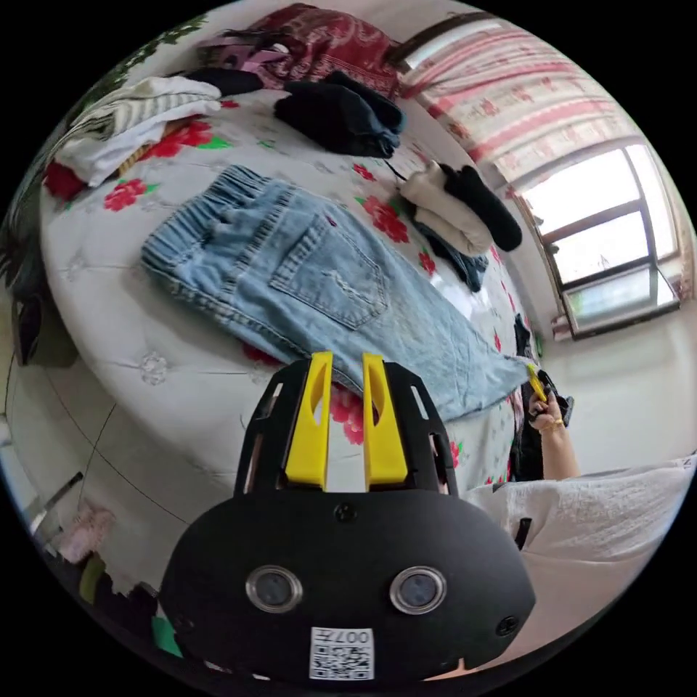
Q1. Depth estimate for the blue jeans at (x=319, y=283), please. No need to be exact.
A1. 9 inches

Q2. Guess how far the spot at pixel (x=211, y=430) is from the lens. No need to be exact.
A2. 6 inches

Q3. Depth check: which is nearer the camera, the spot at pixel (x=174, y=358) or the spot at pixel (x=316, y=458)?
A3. the spot at pixel (x=316, y=458)

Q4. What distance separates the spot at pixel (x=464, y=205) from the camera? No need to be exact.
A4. 14 inches

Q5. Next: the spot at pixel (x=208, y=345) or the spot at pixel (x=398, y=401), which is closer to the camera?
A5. the spot at pixel (x=398, y=401)

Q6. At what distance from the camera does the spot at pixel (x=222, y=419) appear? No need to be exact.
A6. 6 inches

